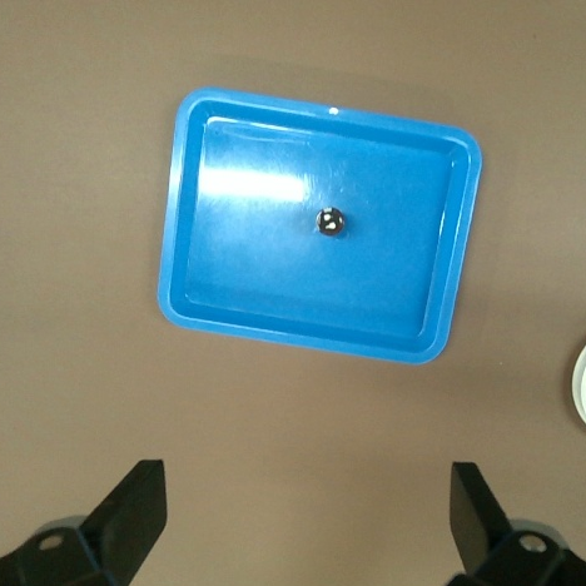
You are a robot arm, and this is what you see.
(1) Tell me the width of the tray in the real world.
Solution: 33.5 cm
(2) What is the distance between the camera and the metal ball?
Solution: 51.4 cm
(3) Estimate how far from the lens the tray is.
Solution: 56.9 cm
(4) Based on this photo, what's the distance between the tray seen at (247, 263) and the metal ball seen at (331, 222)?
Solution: 12.0 cm
